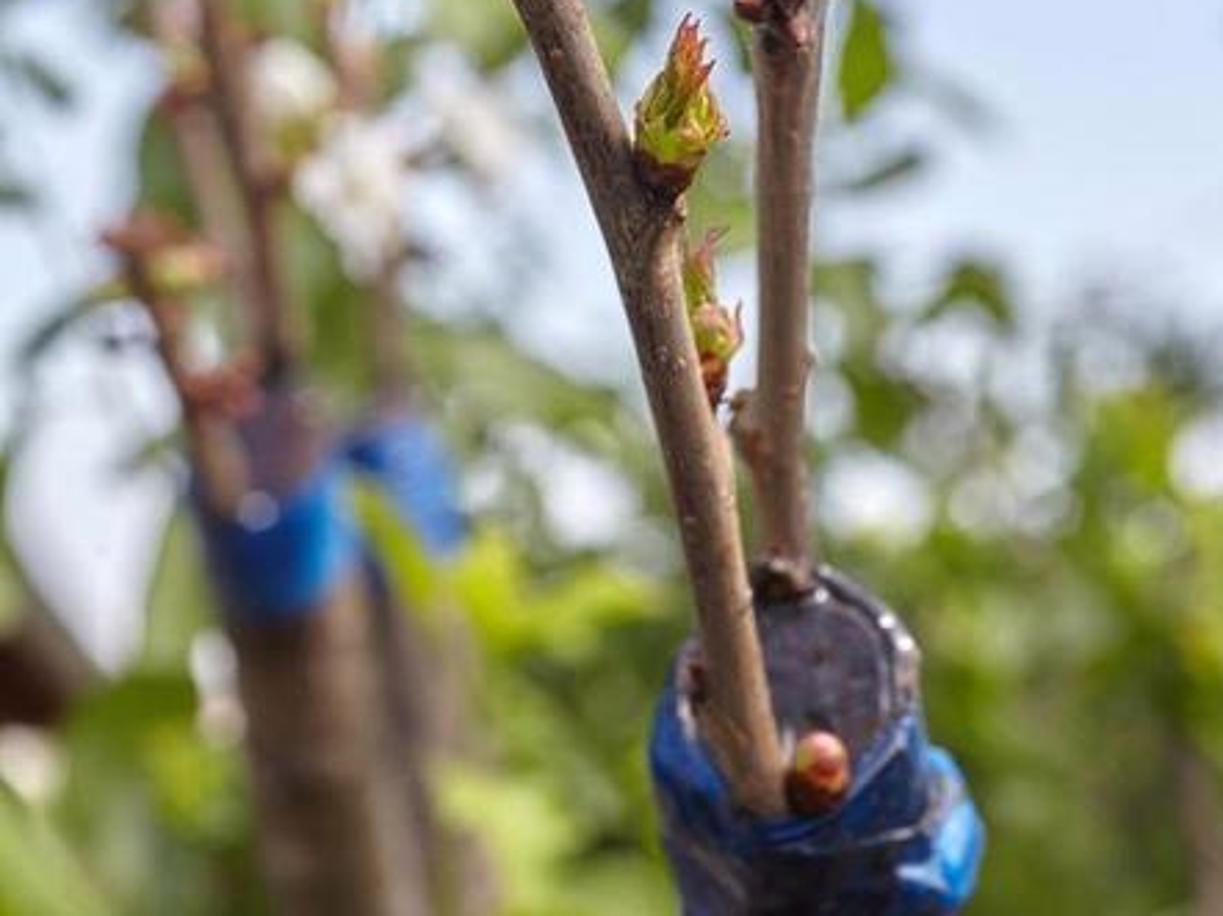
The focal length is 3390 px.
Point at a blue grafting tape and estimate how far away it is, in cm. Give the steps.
Pixel: (823, 853)
Opposite edges: (662, 820), (983, 845)
Span in pixels = sqrt((983 - 662)**2 + (845 - 820)**2) = 322 px
Actual span ~ 3.1 cm
Distance from the camera = focal length * actual span / span in pixels = 3390 * 3.1 / 322 = 32.6 cm
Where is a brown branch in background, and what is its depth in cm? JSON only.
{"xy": [795, 42], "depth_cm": 31.2}
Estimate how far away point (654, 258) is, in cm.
29.3
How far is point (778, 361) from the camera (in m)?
0.322
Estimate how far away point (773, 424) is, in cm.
32.6
